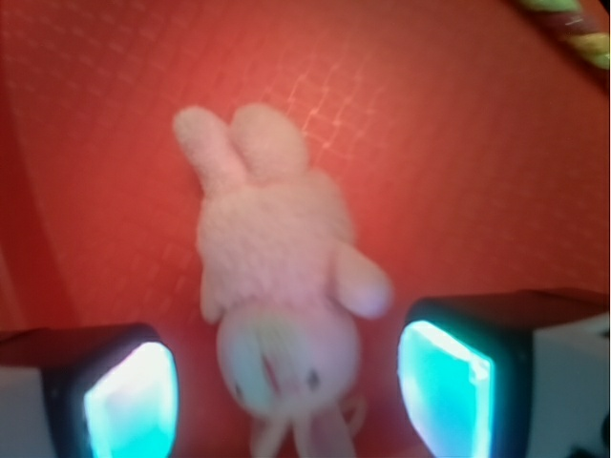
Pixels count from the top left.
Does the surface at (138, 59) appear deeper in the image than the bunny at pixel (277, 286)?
yep
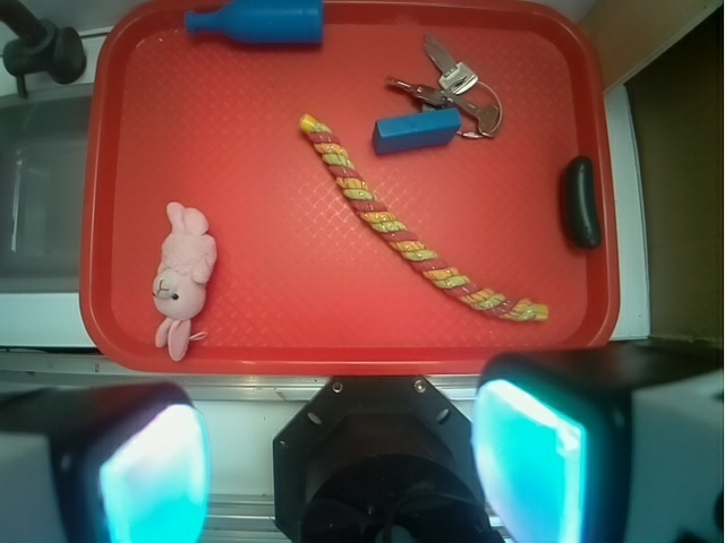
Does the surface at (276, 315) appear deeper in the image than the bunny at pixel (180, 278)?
yep
